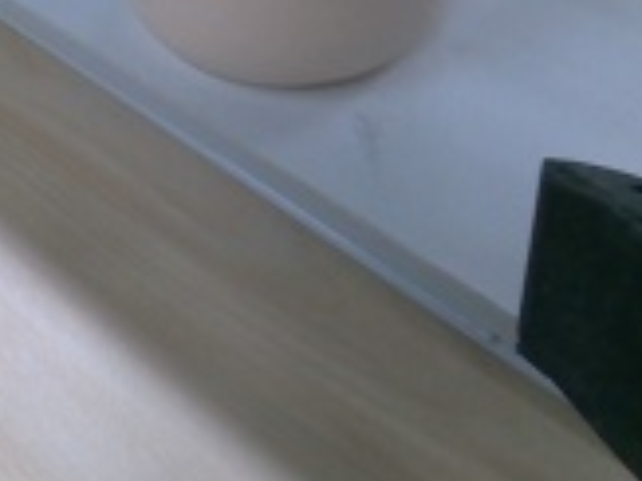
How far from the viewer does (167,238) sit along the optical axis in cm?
20.1

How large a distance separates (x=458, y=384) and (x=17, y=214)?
10.6cm

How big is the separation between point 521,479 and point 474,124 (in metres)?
0.078

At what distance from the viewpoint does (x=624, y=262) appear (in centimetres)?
9.3

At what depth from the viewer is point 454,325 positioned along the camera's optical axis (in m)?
0.197

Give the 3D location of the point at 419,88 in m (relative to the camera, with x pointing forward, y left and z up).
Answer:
(0.217, -0.023, 0.037)

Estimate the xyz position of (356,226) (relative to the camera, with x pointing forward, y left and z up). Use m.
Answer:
(0.195, -0.007, 0.003)

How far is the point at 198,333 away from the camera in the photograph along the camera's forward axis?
7.43 inches

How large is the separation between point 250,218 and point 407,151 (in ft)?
0.129

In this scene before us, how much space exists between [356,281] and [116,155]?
0.067 metres

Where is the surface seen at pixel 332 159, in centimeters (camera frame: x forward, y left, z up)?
(20.1, -0.2, 1.9)

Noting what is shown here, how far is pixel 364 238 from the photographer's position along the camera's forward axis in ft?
0.642

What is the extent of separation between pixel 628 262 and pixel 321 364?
4.09 inches

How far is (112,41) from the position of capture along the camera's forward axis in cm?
21.4

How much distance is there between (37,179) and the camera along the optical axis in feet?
0.673

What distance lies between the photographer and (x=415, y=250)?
19.0 cm

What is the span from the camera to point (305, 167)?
0.652 feet

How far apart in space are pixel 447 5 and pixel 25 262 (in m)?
0.129

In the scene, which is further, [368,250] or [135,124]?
[135,124]

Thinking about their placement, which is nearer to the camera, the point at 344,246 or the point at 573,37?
the point at 344,246
